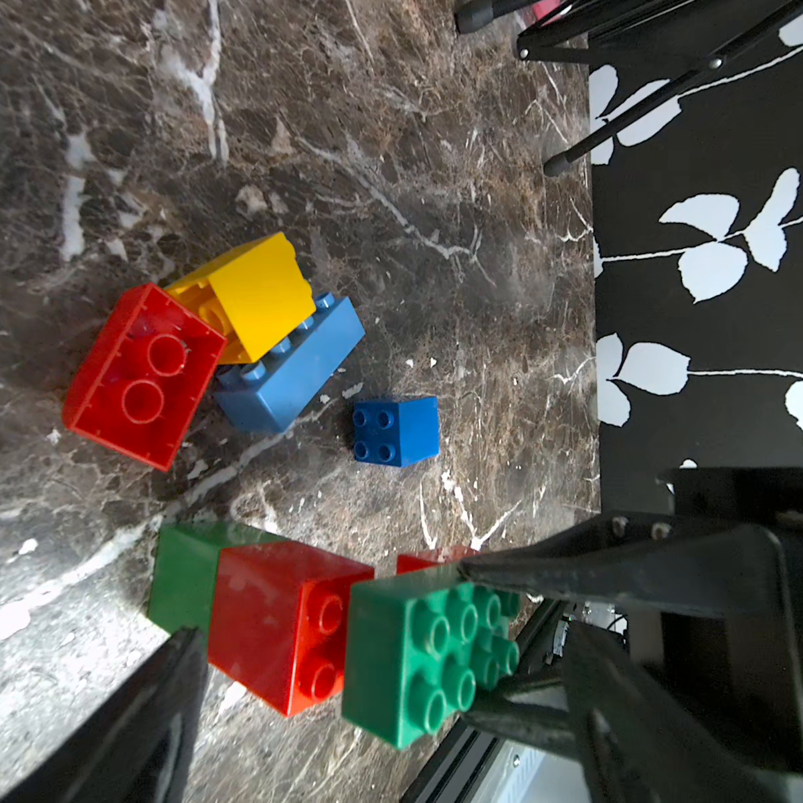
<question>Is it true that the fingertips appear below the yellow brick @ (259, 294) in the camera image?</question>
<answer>yes</answer>
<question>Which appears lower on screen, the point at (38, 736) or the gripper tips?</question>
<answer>the point at (38, 736)</answer>
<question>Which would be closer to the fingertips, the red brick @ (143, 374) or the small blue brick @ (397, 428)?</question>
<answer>the red brick</answer>
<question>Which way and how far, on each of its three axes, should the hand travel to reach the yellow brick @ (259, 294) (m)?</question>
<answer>0.043 metres to the left; 0.043 metres up; 0.099 metres forward</answer>
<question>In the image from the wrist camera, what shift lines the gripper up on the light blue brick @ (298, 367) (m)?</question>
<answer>0.032 metres to the left; 0.015 metres up</answer>
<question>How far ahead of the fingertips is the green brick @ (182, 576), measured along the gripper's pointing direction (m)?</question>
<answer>0.047 metres</answer>
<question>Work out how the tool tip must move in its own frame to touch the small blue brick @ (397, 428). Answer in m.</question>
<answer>0.010 metres to the right; 0.033 metres down; 0.136 metres forward</answer>
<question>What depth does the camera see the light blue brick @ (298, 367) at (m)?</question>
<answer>0.179 metres</answer>
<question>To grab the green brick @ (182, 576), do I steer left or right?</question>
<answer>left</answer>
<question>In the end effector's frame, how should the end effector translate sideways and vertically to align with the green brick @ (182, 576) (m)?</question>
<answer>0.066 metres to the left; 0.033 metres down</answer>
